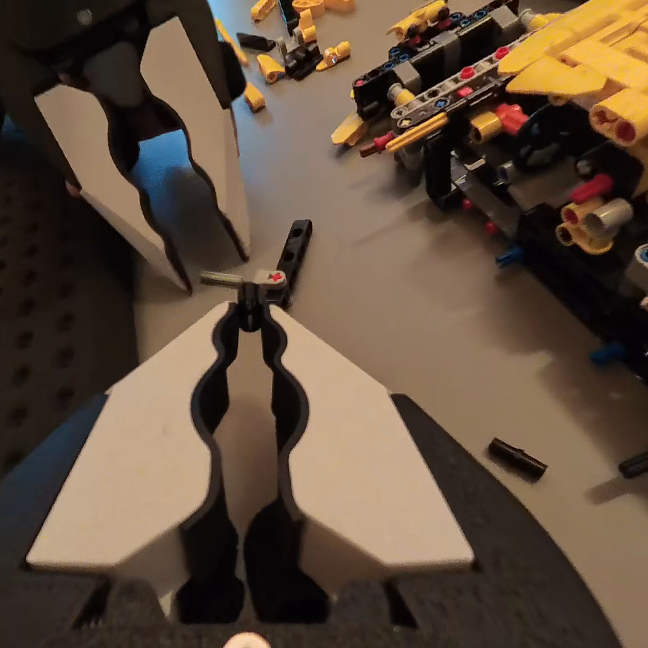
The beam at (297, 252) sits twenty-one centimetres from the camera.
The distance from the camera to the loose black pin at (517, 458) is fourteen centimetres.
Measured from the camera, the small black pin at (248, 299) is fourteen centimetres away.
Between the loose black pin at (517, 458) and the small black pin at (248, 299), the distance is ten centimetres.
Of the surface at (557, 455) and the surface at (453, 219), the one with the larger depth is the surface at (453, 219).
